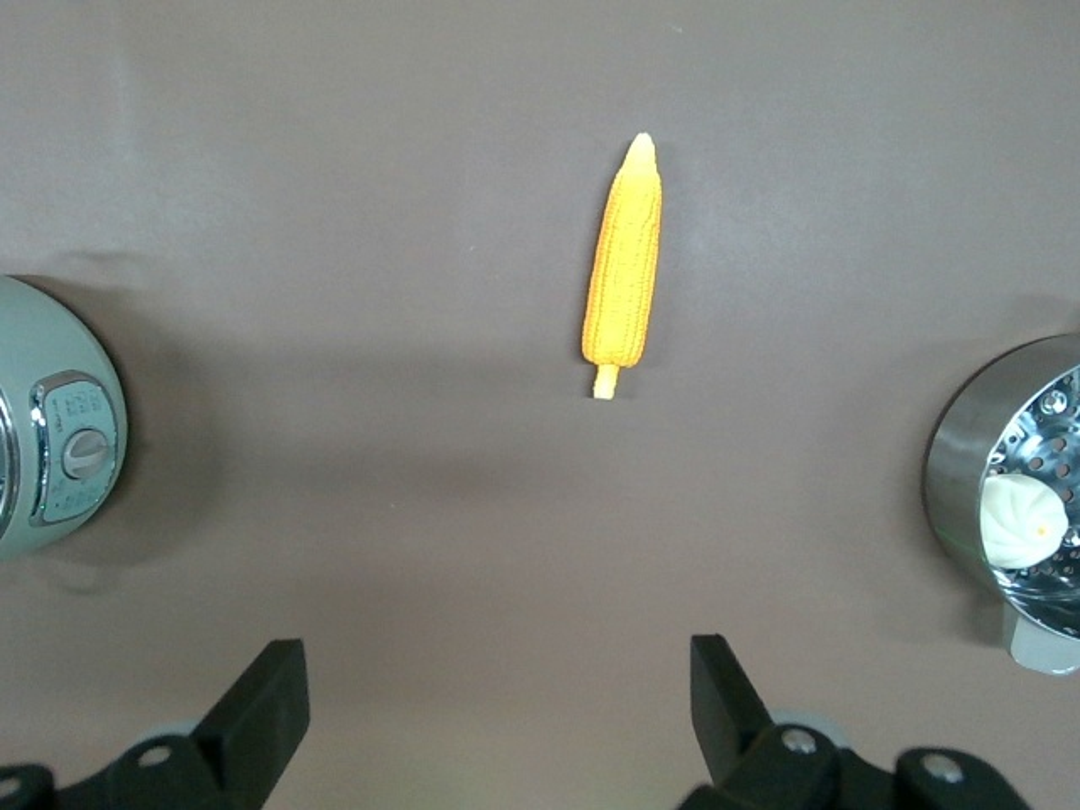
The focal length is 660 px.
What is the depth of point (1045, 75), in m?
0.50
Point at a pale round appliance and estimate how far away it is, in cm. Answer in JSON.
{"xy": [61, 397], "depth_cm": 50.1}
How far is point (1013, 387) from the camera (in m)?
0.50
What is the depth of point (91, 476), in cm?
53.3
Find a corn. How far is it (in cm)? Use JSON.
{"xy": [625, 269], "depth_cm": 50.1}
